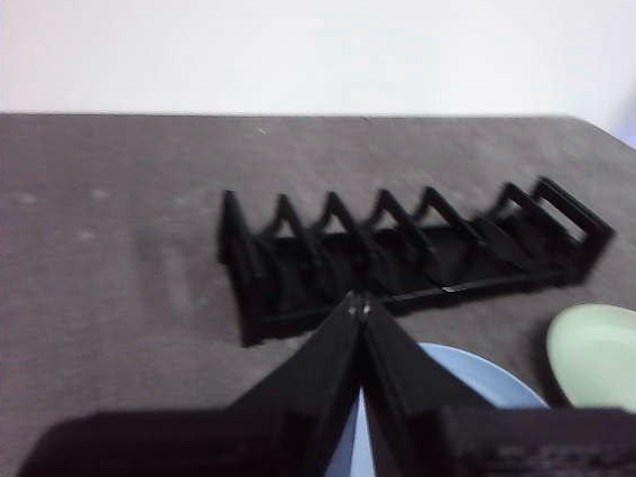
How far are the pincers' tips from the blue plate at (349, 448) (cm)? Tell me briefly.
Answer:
The blue plate at (349, 448) lies roughly 3.4 centimetres from the fingertips.
